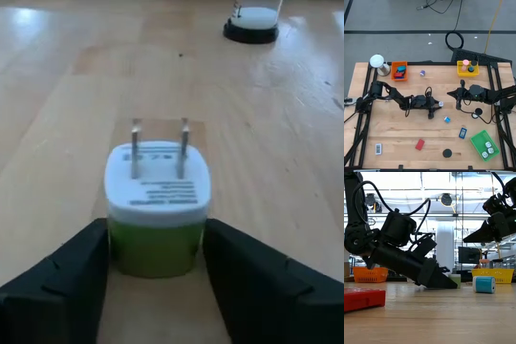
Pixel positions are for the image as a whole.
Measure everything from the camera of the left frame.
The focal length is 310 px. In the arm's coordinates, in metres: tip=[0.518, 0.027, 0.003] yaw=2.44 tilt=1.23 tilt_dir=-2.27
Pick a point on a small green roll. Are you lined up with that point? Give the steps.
Small green roll: at (158, 239)
Where the gripper would land if it went straight down: (155, 229)
Error right in the image ≈ -0.001 m
Error up in the image ≈ -0.016 m
Image right, in the arm's axes = (cos(yaw), sin(yaw)) = (cos(2.44), sin(2.44)) = (-0.764, 0.645)
Image up, in the arm's axes = (-sin(yaw), cos(yaw)) = (-0.645, -0.764)
Move = error right × image right + error up × image up = -0.001 × (-0.764, 0.645) + (-0.016) × (-0.645, -0.764) = (0.011, 0.012) m
Goal = tip + move = (0.518, 0.027) + (0.011, 0.012) = (0.529, 0.039) m
Distance to move = √(0.011² + 0.012²) = 0.016 m
Lined up (within 0.02 m)? 0.016 < 0.02, so yes
